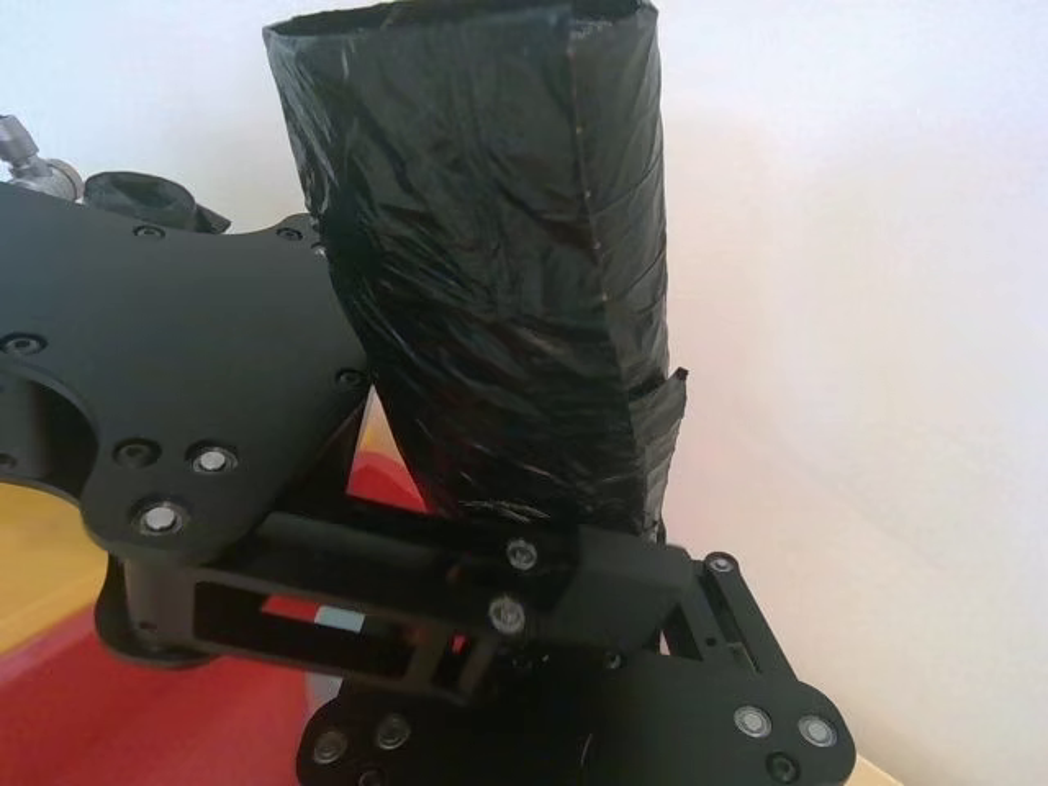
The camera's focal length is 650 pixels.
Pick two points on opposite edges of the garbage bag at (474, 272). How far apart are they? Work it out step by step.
Physical size ≈ 4.5 cm
Opposite edges: (334, 282), (665, 259)
Size in the image = √((665 − 334)² + (282 − 259)²) = 332 px
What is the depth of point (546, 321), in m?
0.079
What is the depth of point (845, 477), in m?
0.237
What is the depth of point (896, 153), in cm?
19.5
